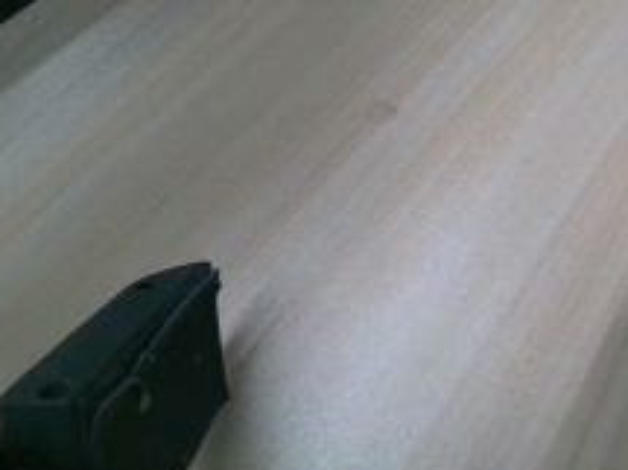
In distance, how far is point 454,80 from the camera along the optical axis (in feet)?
0.430

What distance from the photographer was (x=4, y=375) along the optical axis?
0.110 meters

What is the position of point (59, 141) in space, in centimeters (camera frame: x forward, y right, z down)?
(13.4, -5.0, -1.8)

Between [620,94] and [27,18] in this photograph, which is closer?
[620,94]

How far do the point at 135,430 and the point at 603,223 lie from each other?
8.5cm

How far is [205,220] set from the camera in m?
0.120

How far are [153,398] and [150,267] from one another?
0.047m

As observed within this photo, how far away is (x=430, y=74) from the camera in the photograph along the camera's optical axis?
13.3cm

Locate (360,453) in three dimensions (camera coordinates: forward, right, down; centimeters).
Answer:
(9.5, 0.7, 3.3)

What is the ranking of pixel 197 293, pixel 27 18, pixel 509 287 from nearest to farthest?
pixel 197 293, pixel 509 287, pixel 27 18

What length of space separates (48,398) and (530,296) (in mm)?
74

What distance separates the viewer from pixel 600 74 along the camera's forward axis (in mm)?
128

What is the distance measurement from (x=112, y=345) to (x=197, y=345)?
0.014m

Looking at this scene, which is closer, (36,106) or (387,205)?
(387,205)

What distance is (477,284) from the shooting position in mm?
107

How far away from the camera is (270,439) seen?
0.098 meters

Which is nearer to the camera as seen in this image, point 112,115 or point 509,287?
point 509,287

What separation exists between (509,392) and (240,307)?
0.047 m

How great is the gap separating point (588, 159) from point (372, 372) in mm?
59

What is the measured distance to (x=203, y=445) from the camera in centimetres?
9.9

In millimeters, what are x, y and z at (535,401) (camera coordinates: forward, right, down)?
(95, 35, 26)

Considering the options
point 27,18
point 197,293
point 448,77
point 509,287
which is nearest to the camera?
point 197,293

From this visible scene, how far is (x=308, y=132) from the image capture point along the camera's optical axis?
128 mm
